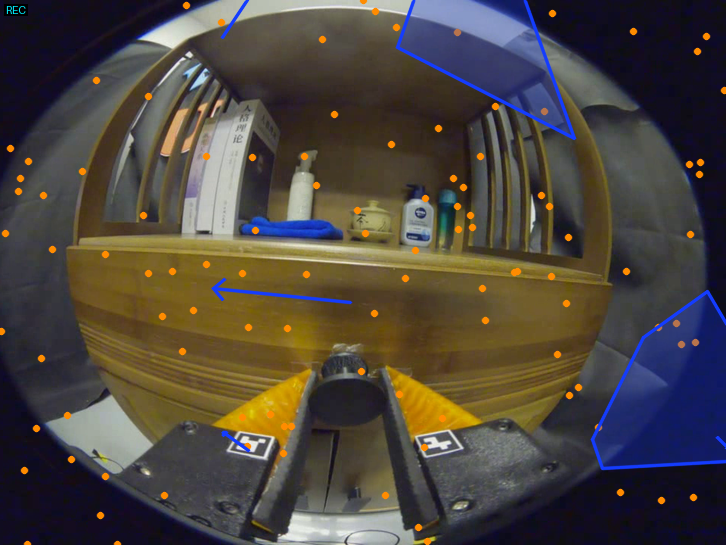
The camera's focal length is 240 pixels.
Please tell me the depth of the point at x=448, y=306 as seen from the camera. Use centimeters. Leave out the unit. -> 14.8
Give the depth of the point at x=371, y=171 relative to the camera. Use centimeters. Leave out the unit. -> 49.4
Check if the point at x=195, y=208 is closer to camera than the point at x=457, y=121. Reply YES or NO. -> YES
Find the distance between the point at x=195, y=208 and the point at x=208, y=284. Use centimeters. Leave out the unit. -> 27.0
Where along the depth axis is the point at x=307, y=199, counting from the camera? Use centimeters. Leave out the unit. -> 43.7
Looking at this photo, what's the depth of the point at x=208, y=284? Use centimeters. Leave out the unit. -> 13.0
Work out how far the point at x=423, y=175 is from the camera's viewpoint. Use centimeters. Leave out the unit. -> 50.6
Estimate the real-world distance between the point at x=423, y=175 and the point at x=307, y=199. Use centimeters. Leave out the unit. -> 27.0
